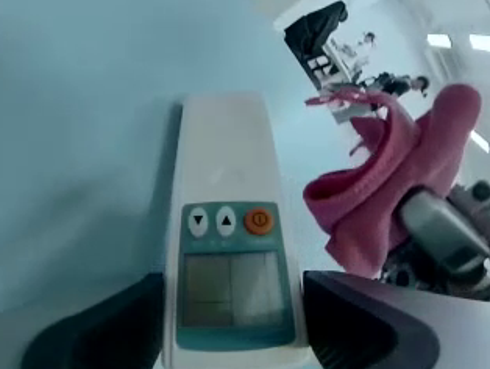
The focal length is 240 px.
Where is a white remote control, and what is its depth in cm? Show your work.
Pixel: (230, 235)
Edges: (167, 233), (283, 233)
Size in the image = 283 − 167 = 116 px
Actual size ≈ 4.7 cm
Depth = focal length × actual size / size in the image = 240 × 4.7 / 116 = 9.7 cm
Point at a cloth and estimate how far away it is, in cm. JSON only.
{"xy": [401, 175], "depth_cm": 10.4}
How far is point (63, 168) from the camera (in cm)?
8.9
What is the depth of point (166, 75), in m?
0.165
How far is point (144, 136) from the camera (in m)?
0.130
